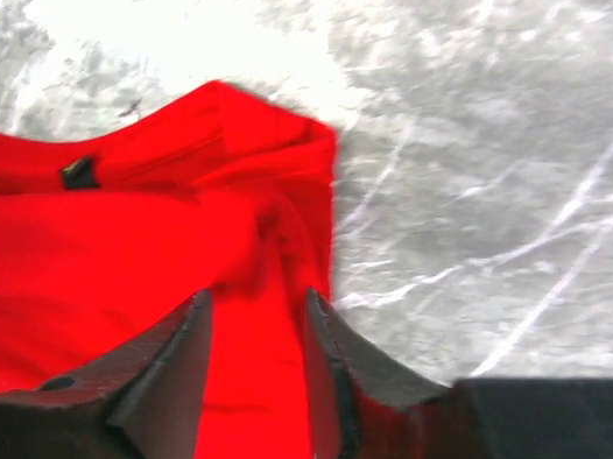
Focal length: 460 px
Q: how much do we shift the wrist sideways to center the fingers on the red cloth near (23, 276)
Roughly is fine.
A: Approximately 108 mm left.
Q: How far must I push the gripper forward so the fingertips line up with the red cloth near (23, 276)? Roughly is fine.
A: Roughly 40 mm.
